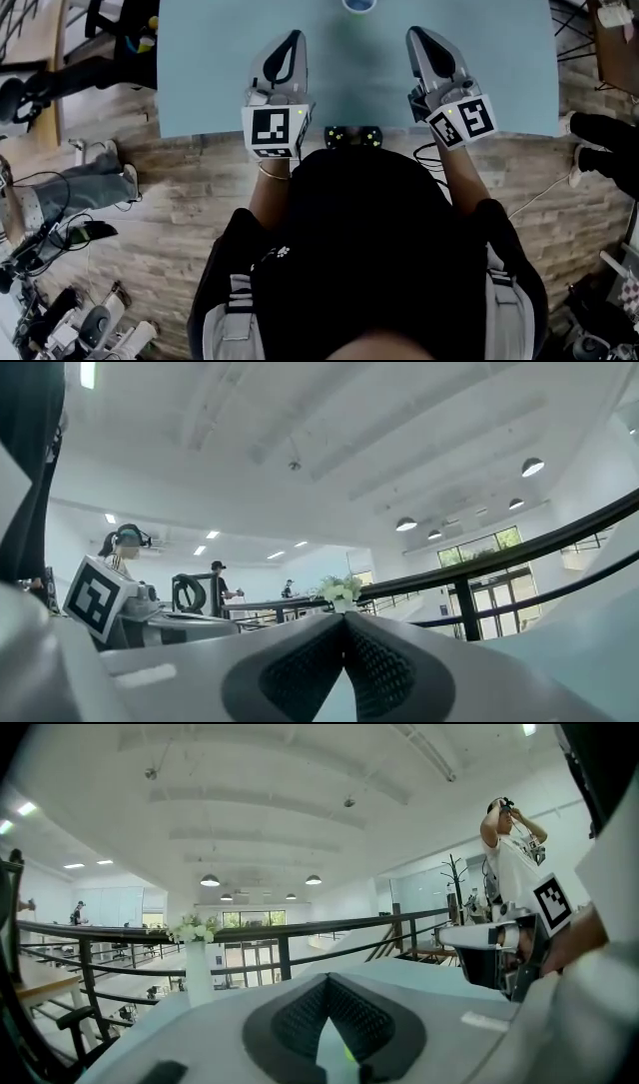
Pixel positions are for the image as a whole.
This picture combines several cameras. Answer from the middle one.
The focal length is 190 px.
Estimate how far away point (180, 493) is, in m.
2.735
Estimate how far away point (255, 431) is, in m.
2.704
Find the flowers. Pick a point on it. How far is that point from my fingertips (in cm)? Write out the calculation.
Where the fingertips would meet: pixel (334, 610), depth ≈ 10.7 cm
Flowers: pixel (344, 588), depth ≈ 66.2 cm
Ahead = object depth - fingertip depth = 66.2 - 10.7 = 55.5 cm
Right of the fingertips ≈ 0.0 cm
Down from the fingertips ≈ 18.9 cm
Total distance = √(ahead² + right² + down²) = √(55.5² + 0.0² + 18.9²) = 58.6 cm
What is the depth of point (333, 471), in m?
4.042
